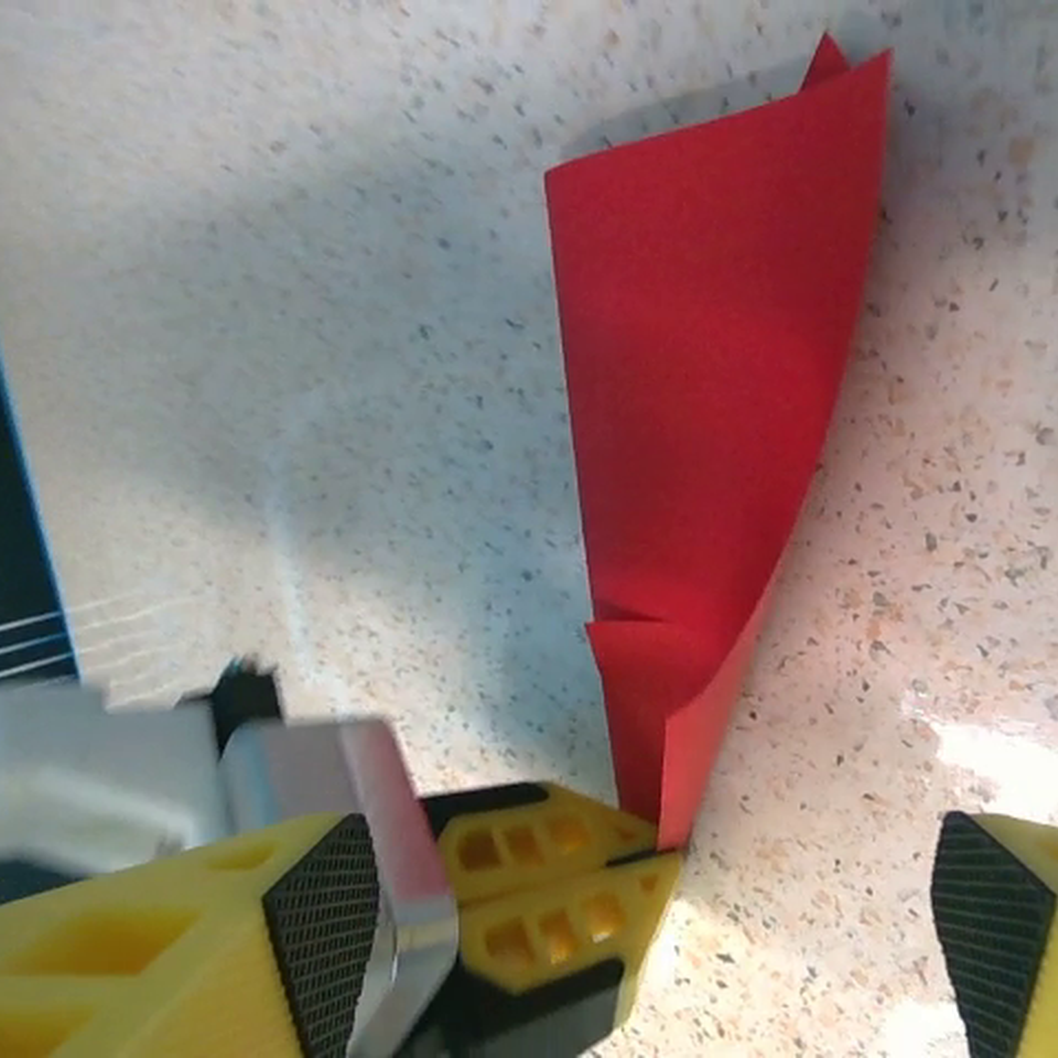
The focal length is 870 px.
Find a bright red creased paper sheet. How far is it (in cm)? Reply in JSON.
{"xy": [710, 243], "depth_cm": 15.8}
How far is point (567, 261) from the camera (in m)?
0.182
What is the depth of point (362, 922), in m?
0.089
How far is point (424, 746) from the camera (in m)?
0.300
